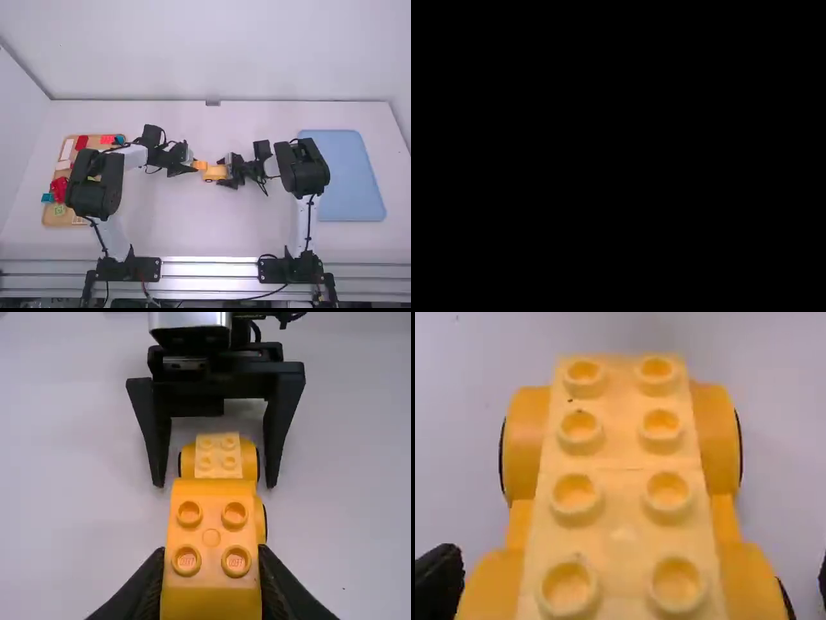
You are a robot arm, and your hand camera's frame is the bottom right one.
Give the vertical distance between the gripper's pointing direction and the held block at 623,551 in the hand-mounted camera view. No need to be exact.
21 millimeters up
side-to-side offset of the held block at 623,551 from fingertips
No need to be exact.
4 millimeters to the left
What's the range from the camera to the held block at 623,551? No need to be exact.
70 millimeters
